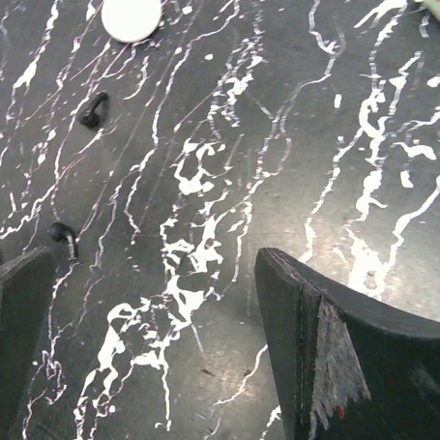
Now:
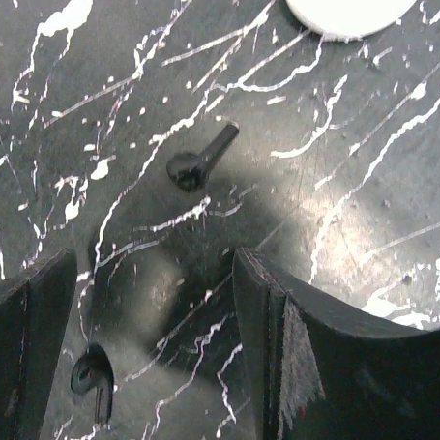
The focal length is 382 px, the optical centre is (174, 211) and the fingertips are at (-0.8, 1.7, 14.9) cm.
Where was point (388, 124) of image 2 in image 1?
[169, 68]
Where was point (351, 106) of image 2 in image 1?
[152, 66]
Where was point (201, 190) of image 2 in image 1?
[97, 126]
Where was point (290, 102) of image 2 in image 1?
[126, 75]
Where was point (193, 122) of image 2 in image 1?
[88, 98]
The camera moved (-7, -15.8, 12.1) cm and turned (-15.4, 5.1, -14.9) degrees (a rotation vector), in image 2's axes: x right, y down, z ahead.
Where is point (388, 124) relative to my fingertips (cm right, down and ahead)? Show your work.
Same point in image 1: (169, 68)
Lens distortion: small
Corrected for the turn = (169, 68) rotated by (15.4, -5.1, 14.9) degrees = (189, -65)
Disparity in x = 189 − 388 = -199 px
Pixels from centre = 189 − 174 = 15 px
Depth = (focal length × move right − pixels from centre × move ahead) / disparity = (382 × (-7) − 15 × 12.1) / (-199) = (-2674 − 181.5) / (-199) = -2855.5 / (-199) = 14.3 cm
Right of the camera = (x − centre x) × depth / focal length = (388 − 174) × 14.3 / 382 = 8.0 cm
Down from the camera = (y − centre y) × depth / focal length = (124 − 211) × 14.3 / 382 = -3.3 cm
From the fingertips = (right, down, depth) − fingertips = (8.0, -3.3, 14.3) − (-0.8, 1.7, 14.9) = (8.8, -5.0, -0.6) cm
Is that point where the fingertips would close? no
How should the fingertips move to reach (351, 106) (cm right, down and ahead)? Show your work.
Same point in image 1: (152, 66)
Lens distortion: small
Corrected for the turn = (152, 66) rotated by (15.4, -5.1, 14.9) degrees = (171, -74)
Disparity in x = 171 − 351 = -180 px
Pixels from centre = 171 − 174 = -3 px
Depth = (focal length × move right − pixels from centre × move ahead) / disparity = (382 × (-7) − (-3) × 12.1) / (-180) = (-2674 − (-36.3)) / (-180) = -2637.7 / (-180) = 14.7 cm
Right of the camera = (x − centre x) × depth / focal length = (351 − 174) × 14.7 / 382 = 6.8 cm
Down from the camera = (y − centre y) × depth / focal length = (106 − 211) × 14.7 / 382 = -4.0 cm
From the fingertips = (right, down, depth) − fingertips = (6.8, -4.0, 14.7) − (-0.8, 1.7, 14.9) = (7.6, -5.7, -0.2) cm
Is that point where the fingertips would close? no
